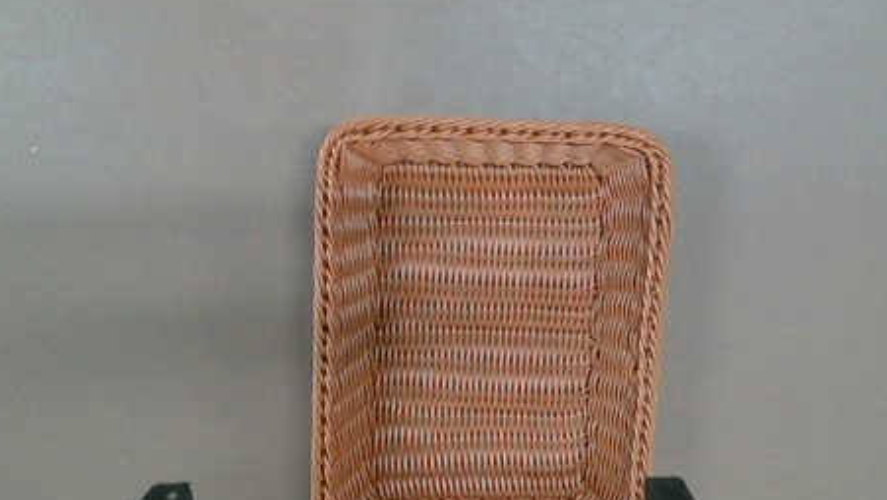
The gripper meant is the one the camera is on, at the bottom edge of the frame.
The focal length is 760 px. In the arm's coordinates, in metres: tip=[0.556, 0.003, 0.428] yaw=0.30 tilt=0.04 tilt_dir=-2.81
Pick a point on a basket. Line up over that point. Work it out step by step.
Basket: at (490, 349)
Going straight down, the gripper lands at: (471, 230)
Offset right in the image ≈ 0.013 m
Offset up in the image ≈ -0.093 m
Image right, in the arm's axes = (cos(yaw), sin(yaw)) = (cos(0.30), sin(0.30)) = (0.955, 0.296)
Image up, in the arm's axes = (-sin(yaw), cos(yaw)) = (-0.296, 0.955)
Move = offset right * image right + offset up * image up = 0.013 * (0.955, 0.296) + (-0.093) * (-0.296, 0.955) = (0.040, -0.085) m
New position = tip + move = (0.556, 0.003) + (0.040, -0.085) = (0.596, -0.082) m
Distance to move = sqrt(0.040^2 + (-0.085)^2) = 0.094 m
Lined up before the move (within 0.02 m)? 0.094 >= 0.02, so no
